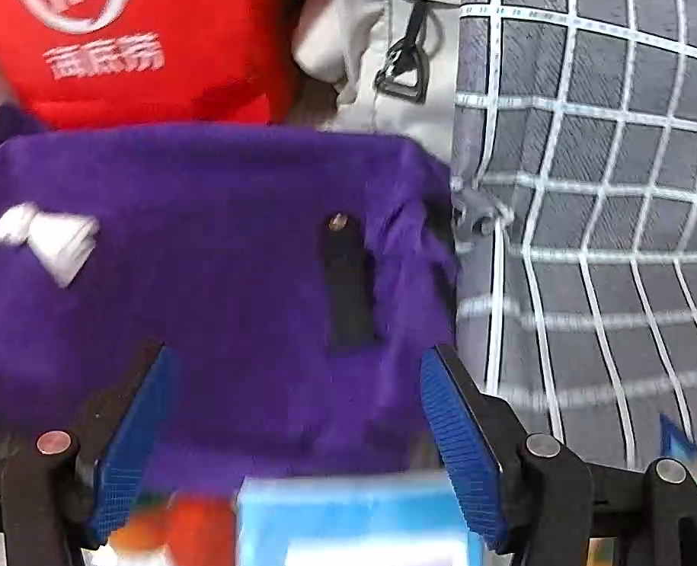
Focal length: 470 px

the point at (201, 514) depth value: 20.4 centimeters
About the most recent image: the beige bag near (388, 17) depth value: 25.0 centimeters
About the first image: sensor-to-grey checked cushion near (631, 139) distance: 21.4 centimeters
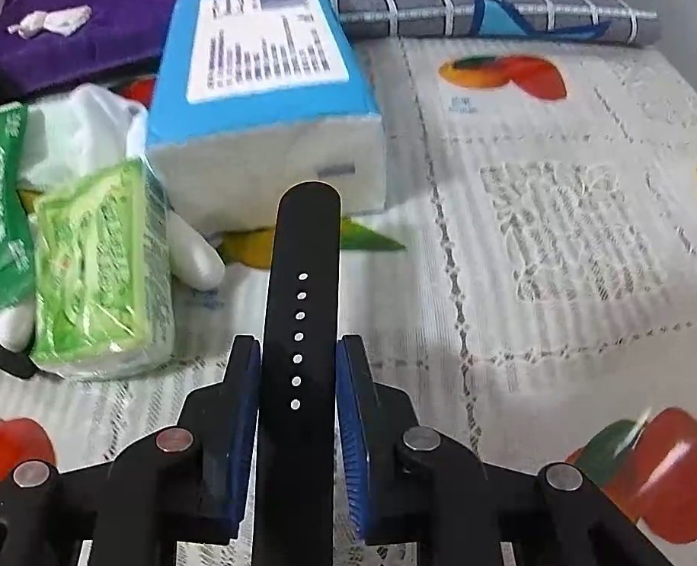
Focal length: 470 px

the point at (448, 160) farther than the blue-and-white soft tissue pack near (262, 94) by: 5.8 centimeters
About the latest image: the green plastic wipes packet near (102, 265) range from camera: 14.5 centimeters
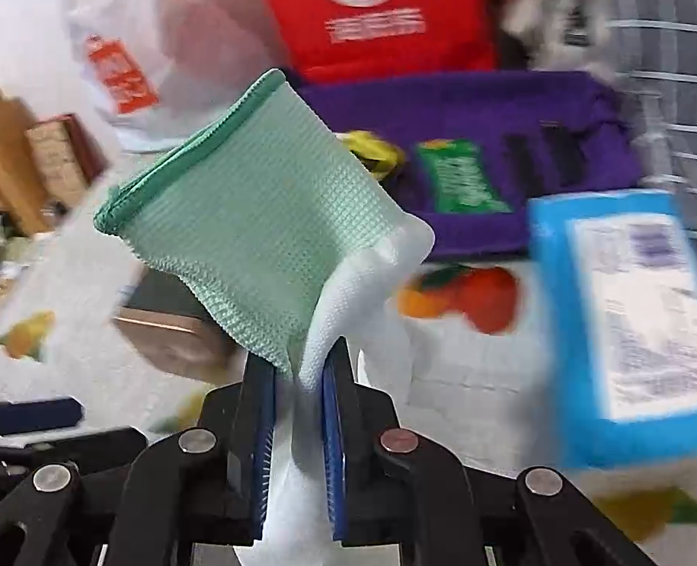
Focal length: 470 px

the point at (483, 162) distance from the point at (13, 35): 90.3 centimeters
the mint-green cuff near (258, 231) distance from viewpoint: 11.6 centimeters
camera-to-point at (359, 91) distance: 45.7 centimeters
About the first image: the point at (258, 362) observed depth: 24.3 centimeters
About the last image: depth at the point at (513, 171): 35.7 centimeters
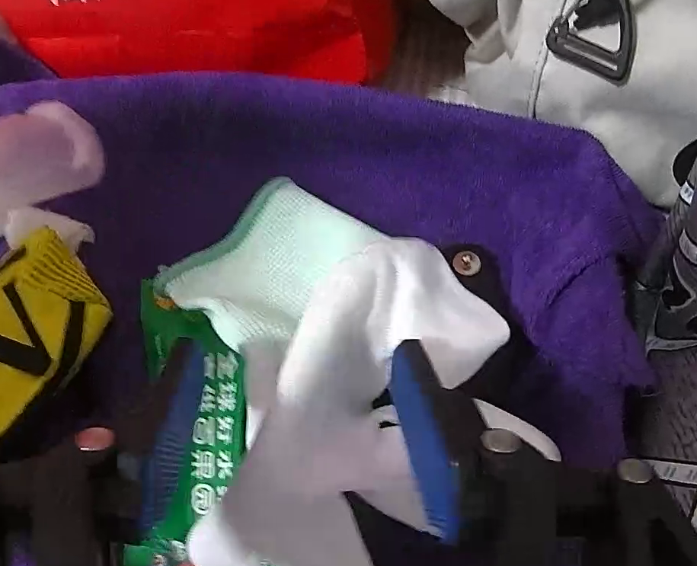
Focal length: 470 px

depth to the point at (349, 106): 17.6 centimeters
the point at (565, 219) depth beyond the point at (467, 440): 6.7 centimeters
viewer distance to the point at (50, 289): 15.8 centimeters
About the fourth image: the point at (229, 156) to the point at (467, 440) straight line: 15.8 centimeters
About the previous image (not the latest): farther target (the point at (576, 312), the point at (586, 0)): The point at (586, 0)
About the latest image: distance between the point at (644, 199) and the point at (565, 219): 4.1 centimeters
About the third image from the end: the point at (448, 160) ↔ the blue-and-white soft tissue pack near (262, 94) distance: 10.0 centimeters
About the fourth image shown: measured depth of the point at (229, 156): 19.4 centimeters
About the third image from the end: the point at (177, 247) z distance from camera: 17.1 centimeters
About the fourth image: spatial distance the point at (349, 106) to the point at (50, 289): 14.0 centimeters
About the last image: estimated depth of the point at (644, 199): 15.4 centimeters
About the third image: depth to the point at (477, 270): 30.7 centimeters
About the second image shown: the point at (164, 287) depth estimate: 15.8 centimeters
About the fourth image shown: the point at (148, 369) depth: 16.4 centimeters
